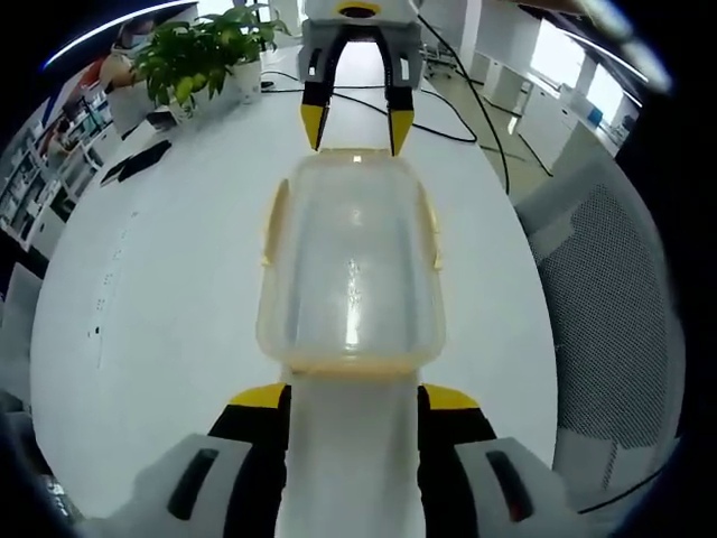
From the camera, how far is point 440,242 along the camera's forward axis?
23.5 centimetres

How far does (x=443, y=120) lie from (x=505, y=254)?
0.314 metres

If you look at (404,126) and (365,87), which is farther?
(365,87)

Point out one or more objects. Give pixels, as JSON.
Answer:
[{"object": "clear plastic food container", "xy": [353, 269]}]

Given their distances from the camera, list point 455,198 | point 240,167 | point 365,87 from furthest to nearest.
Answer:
point 365,87, point 240,167, point 455,198

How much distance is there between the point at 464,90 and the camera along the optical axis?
2.466 metres

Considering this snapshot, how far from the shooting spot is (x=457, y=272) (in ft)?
0.720

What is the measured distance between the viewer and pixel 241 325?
0.193 m

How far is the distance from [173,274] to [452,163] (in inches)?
15.72

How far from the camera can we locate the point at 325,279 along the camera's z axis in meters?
0.199

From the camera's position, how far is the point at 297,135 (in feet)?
1.073

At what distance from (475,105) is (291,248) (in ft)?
11.070

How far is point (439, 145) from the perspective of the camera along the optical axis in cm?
32.1

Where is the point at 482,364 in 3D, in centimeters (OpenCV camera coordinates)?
(11.4, 7.8, 18.0)

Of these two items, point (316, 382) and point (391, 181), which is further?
point (391, 181)

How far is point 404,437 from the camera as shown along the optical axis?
0.505 feet

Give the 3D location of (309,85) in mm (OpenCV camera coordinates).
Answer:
(-38, -159, 147)

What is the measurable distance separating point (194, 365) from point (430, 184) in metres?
0.334
